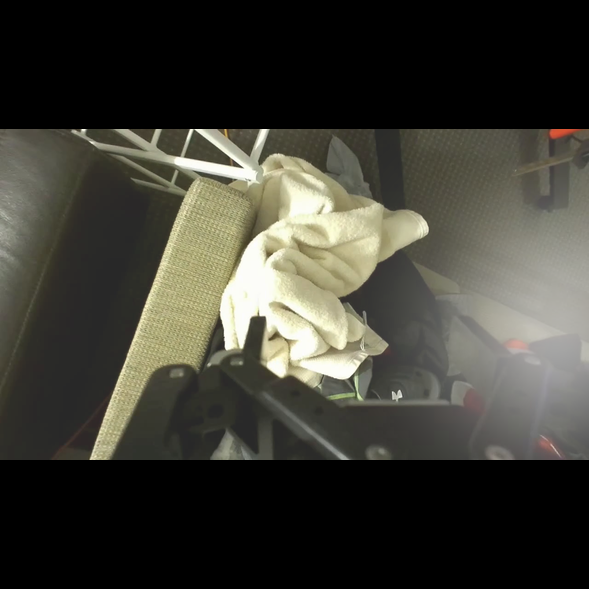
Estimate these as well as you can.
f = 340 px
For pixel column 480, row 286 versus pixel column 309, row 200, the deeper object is pixel column 480, row 286.
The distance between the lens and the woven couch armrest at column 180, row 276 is 48.6 centimeters.
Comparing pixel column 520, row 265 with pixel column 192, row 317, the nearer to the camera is pixel column 192, row 317.
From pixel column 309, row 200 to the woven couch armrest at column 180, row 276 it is 23.2 centimeters.
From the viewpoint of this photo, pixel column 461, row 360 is 14.9 centimeters away.
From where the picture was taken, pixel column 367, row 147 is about 121.0 centimeters away.
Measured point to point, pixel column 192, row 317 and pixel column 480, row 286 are 130.1 centimeters apart.
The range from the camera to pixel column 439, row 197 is 130.9 centimeters.
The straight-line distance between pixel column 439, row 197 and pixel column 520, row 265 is 49.4 centimeters.
